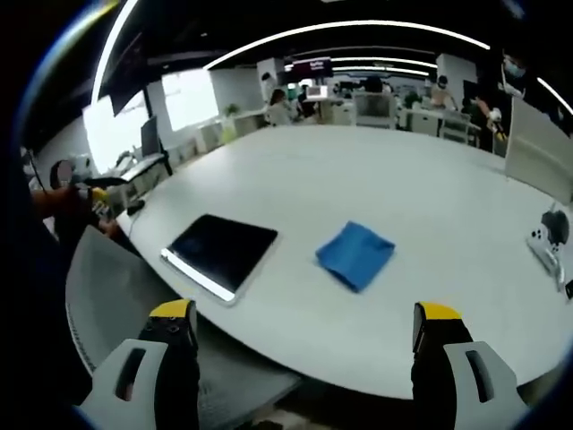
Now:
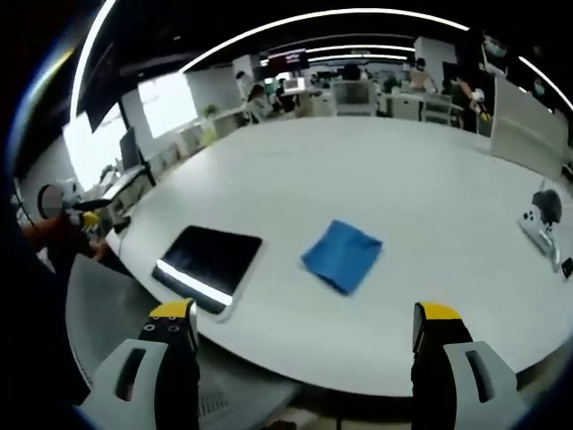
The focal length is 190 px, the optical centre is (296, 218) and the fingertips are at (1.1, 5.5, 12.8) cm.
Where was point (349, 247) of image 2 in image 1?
[363, 247]
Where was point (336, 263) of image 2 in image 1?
[349, 261]
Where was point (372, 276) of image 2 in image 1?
[382, 277]
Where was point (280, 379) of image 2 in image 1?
[281, 370]
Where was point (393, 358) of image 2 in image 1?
[394, 363]
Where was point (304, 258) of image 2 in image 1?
[318, 253]
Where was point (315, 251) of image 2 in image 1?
[329, 247]
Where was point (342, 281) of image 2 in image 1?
[353, 279]
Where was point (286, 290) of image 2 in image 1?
[298, 283]
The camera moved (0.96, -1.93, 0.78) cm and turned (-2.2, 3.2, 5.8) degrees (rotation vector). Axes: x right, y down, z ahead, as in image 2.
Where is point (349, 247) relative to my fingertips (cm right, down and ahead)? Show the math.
Same point in image 1: (363, 247)
Lens distortion: small
Without the rotation = (363, 247) rotated by (2.2, -3.2, -5.8) degrees = (353, 233)
Disparity in y = 233 - 247 = -14 px
Pixels from centre = 233 - 218 = 15 px
Depth = (focal length * move down - pixels from centre * move ahead) / disparity = (190 * (-1.93) - 15 * 0.78) / (-14) = (-366.7 - 11.7) / (-14) = -378.4 / (-14) = 27.0 cm
Right of the camera: about 8.0 cm
Down from the camera: about 4.3 cm
From the fingertips = (right, down, depth) - fingertips = (8.0, 4.3, 27.0) - (1.1, 5.5, 12.8) = (6.9, -1.2, 14.2) cm
Between the fingers? no
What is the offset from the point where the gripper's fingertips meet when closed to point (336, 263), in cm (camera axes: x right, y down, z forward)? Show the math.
Same point in image 1: (349, 261)
Lens distortion: small
Without the rotation = (349, 261) rotated by (2.2, -3.2, -5.8) degrees = (341, 248)
Disparity in y = 248 - 263 = -15 px
Pixels from centre = 248 - 218 = 30 px
Depth = (focal length * move down - pixels from centre * move ahead) / disparity = (190 * (-1.93) - 30 * 0.78) / (-15) = (-366.7 - 23.4) / (-15) = -390.1 / (-15) = 26.0 cm
Right of the camera: about 5.7 cm
Down from the camera: about 6.4 cm
From the fingertips = (right, down, depth) - fingertips = (5.7, 6.4, 26.0) - (1.1, 5.5, 12.8) = (4.6, 0.9, 13.2) cm
Between the fingers? no
